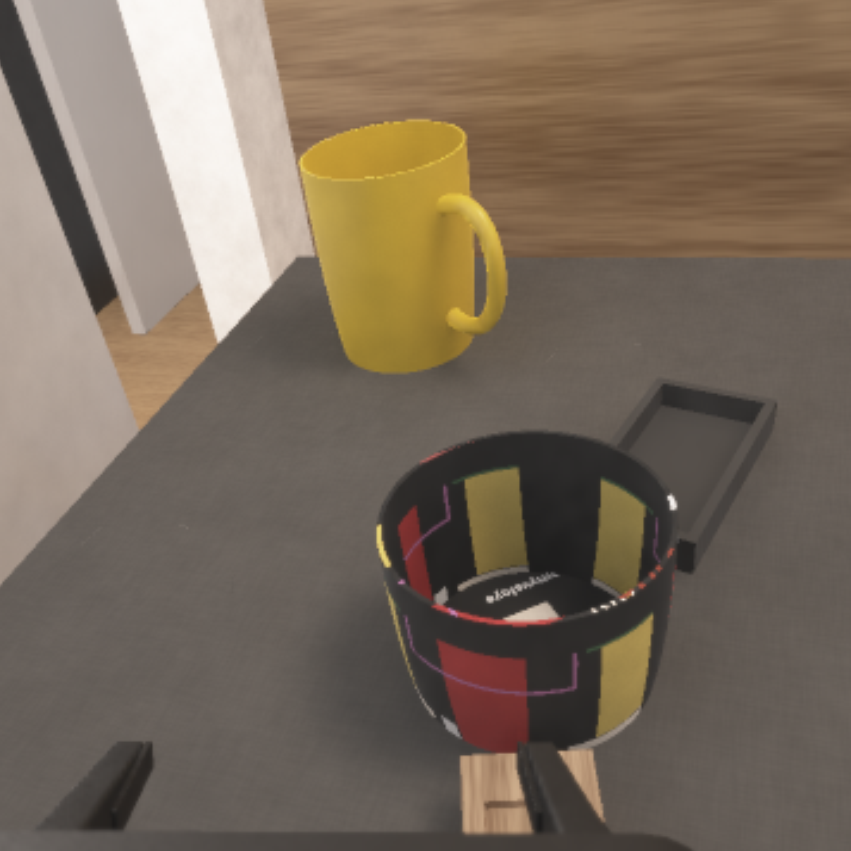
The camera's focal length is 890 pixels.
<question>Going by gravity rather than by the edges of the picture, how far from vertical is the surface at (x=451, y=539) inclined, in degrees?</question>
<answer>3°</answer>
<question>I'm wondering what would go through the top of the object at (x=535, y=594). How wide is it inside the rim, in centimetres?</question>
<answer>9.8 cm</answer>
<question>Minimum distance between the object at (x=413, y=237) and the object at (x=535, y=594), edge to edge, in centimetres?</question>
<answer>15.0 cm</answer>
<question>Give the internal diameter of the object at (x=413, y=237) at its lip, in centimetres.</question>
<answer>8.9 cm</answer>
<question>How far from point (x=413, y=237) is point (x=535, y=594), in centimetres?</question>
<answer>21.3 cm</answer>
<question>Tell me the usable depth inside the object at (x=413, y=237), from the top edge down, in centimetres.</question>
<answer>11.6 cm</answer>
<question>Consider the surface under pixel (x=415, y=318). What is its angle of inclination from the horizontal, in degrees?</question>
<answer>86°</answer>
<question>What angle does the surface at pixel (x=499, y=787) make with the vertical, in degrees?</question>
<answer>89°</answer>
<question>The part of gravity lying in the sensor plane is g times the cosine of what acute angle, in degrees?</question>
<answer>34°</answer>
